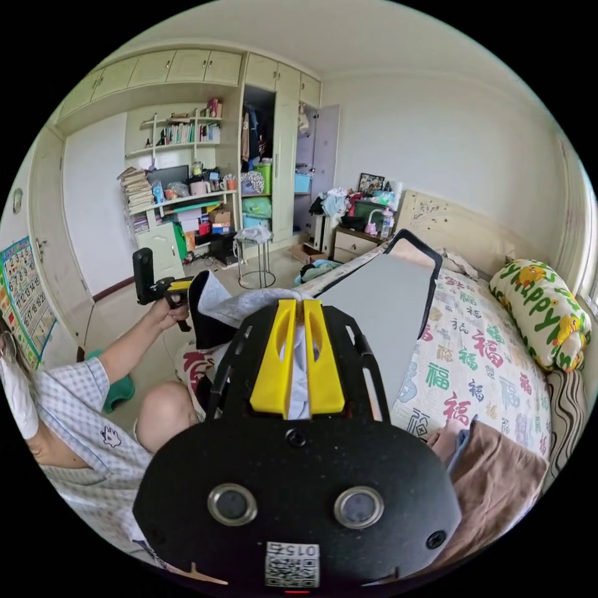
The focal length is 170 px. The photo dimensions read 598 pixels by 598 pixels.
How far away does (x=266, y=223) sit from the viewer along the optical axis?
2621 millimetres

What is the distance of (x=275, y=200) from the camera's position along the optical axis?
2414mm

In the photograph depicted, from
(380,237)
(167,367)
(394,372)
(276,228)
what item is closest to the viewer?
(394,372)

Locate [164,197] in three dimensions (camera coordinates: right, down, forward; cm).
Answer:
(-172.3, -133.7, 157.0)

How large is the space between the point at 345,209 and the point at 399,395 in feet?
7.716

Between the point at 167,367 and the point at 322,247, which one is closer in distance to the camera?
the point at 167,367

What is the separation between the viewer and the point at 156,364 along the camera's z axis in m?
1.052

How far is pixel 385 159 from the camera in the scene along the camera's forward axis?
1.792 m

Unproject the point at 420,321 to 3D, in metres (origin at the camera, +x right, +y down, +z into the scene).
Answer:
(0.610, 0.096, 0.756)

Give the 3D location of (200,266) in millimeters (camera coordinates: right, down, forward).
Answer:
(-1492, -535, 2339)

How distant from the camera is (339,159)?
2239 mm

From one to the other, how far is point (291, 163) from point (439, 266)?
2514mm

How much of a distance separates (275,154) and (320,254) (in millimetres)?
1650

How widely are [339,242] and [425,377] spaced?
2035 mm

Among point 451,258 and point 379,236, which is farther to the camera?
point 379,236

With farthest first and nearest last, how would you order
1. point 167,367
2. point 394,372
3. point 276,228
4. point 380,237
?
point 276,228 → point 380,237 → point 167,367 → point 394,372

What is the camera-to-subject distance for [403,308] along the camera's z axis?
846 millimetres

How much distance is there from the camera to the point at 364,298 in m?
0.894

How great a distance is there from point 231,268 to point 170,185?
1478 millimetres

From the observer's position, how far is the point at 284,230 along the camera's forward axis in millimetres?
2874

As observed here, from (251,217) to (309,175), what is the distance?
1.355m

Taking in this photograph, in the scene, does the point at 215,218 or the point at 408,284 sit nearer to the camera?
the point at 408,284

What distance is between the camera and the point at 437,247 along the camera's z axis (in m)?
1.750
